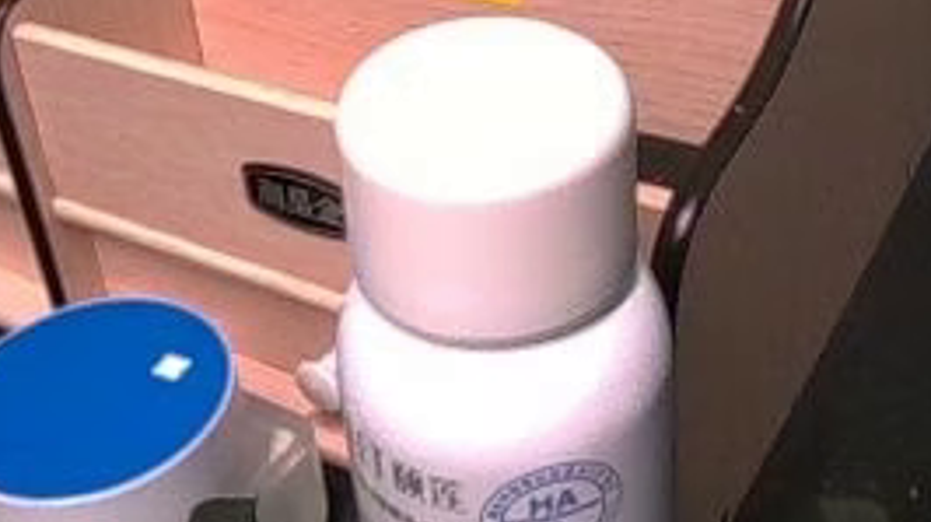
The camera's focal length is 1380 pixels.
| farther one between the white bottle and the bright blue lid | the bright blue lid |
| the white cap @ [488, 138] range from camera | 16 cm |
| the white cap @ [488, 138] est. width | 3 cm |
